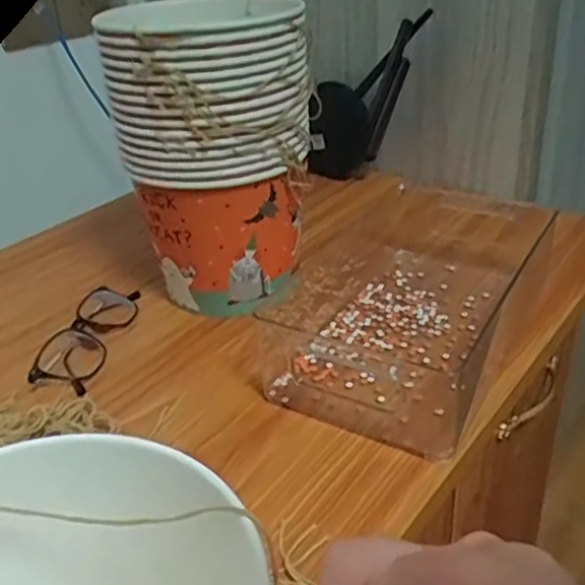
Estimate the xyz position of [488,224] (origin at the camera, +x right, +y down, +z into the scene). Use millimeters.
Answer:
(178, -61, 594)

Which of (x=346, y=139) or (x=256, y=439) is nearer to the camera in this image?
(x=256, y=439)

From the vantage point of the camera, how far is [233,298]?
1.885 feet

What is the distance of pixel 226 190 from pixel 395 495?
259 millimetres

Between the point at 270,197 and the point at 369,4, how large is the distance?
347 millimetres

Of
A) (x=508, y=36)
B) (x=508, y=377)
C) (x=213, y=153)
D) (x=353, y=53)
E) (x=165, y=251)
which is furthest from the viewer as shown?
(x=353, y=53)

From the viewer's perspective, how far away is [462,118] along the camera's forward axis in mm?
773

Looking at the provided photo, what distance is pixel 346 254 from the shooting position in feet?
2.136

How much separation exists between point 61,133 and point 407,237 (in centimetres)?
39.3

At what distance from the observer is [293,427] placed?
1.537 ft

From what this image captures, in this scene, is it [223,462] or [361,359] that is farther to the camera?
[361,359]

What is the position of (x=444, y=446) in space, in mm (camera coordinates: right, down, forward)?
(99, 100, 425)

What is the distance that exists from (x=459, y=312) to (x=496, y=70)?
323mm

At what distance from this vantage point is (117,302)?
2.029 feet

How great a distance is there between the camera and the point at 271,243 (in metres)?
0.563

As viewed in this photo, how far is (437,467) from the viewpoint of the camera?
0.418 meters

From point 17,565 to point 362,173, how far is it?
0.643m

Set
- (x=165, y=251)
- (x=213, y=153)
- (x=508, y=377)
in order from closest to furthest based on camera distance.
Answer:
(x=508, y=377)
(x=213, y=153)
(x=165, y=251)

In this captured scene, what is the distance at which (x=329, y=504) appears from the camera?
0.435 meters

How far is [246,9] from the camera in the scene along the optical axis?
1.915 ft

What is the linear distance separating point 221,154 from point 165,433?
20.9cm

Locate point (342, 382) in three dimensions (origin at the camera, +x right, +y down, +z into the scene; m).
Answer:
(0.038, 0.068, 0.493)

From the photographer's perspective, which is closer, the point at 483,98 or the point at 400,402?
the point at 400,402
